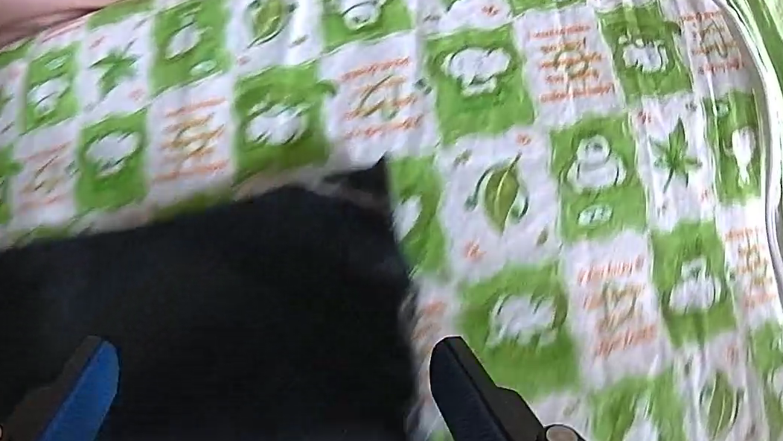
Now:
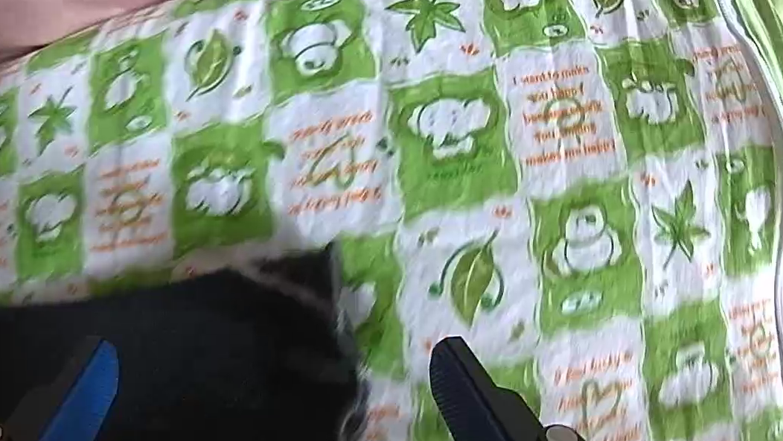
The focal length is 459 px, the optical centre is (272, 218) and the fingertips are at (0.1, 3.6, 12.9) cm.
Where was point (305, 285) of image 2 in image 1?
[364, 189]
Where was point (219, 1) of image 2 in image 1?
out of view
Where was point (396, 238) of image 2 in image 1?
[435, 160]
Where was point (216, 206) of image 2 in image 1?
[275, 137]
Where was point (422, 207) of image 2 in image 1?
[456, 134]
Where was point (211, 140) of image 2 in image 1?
[270, 81]
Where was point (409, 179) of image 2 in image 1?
[444, 111]
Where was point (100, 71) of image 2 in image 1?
[162, 25]
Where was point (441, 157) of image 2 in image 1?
[470, 94]
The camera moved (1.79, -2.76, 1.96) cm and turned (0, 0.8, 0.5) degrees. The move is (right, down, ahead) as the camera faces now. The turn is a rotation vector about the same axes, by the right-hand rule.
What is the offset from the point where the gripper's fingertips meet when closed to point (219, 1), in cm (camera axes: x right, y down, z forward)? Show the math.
Same point in image 1: out of view, so can't triangulate
Depth by eye ≈ 17.3 cm
Right of the camera ≈ -2.1 cm
Down from the camera ≈ -8.9 cm
Offset = (right, down, depth) − fingertips = (-2.1, -8.9, 17.3) − (0.1, 3.6, 12.9) = (-2.2, -12.5, 4.4) cm
Is that point where the fingertips would close? no
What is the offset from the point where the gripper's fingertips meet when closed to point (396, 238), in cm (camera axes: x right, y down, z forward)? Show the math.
Same point in image 1: (435, 160)
Lens distortion: small
Without the rotation = (435, 160) rotated by (0, -0.8, -0.5) degrees = (427, 159)
Shift in y = 159 − 238 = -79 px
Pixels from centre = 159 − 218 = -59 px
Depth = (focal length × move down − pixels from centre × move ahead) ÷ shift = (459 × (-2.76) − (-59) × 1.96) ÷ (-79) = (-1266.84 − (-115.64)) ÷ (-79) = -1151.2 ÷ (-79) = 14.6 cm
Right of the camera ≈ 4.1 cm
Down from the camera ≈ 0.7 cm
Offset = (right, down, depth) − fingertips = (4.1, 0.7, 14.6) − (0.1, 3.6, 12.9) = (4.0, -2.9, 1.7) cm
Is that point where the fingertips would close? no
